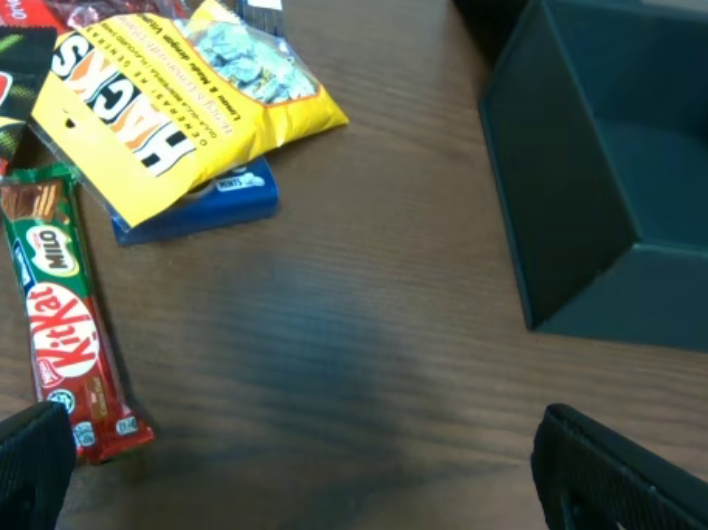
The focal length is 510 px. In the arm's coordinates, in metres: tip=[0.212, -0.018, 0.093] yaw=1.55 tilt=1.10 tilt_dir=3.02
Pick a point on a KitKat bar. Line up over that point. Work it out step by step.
KitKat bar: pixel (76, 382)
Where the gripper would land: (234, 518)
Offset right in the picture: about -0.061 m
Offset up in the picture: about 0.038 m
Picture right, in the arm's axes = (cos(yaw), sin(yaw)) = (cos(1.55), sin(1.55)) = (0.021, 1.000)
Picture up, in the arm's axes = (-sin(yaw), cos(yaw)) = (-1.000, 0.021)
Move = offset right * picture right + offset up * picture up = -0.061 * (0.021, 1.000) + 0.038 * (-1.000, 0.021) = (-0.039, -0.060) m
New position = tip + move = (0.212, -0.018) + (-0.039, -0.060) = (0.173, -0.078) m
Distance to move = sqrt((-0.039)^2 + (-0.060)^2) = 0.072 m
Lined up before the move (within 0.02 m)? 0.072 >= 0.02, so no
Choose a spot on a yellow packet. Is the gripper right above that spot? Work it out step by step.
Yellow packet: pixel (174, 98)
Where the gripper would land: (234, 518)
Offset right in the picture: about -0.045 m
Offset up in the picture: about 0.153 m
Picture right, in the arm's axes = (cos(yaw), sin(yaw)) = (cos(1.55), sin(1.55)) = (0.021, 1.000)
Picture up, in the arm's axes = (-sin(yaw), cos(yaw)) = (-1.000, 0.021)
Move = offset right * picture right + offset up * picture up = -0.045 * (0.021, 1.000) + 0.153 * (-1.000, 0.021) = (-0.154, -0.042) m
New position = tip + move = (0.212, -0.018) + (-0.154, -0.042) = (0.058, -0.060) m
Distance to move = sqrt((-0.154)^2 + (-0.042)^2) = 0.160 m
Lined up (within 0.02 m)? 0.160 >= 0.02, so no
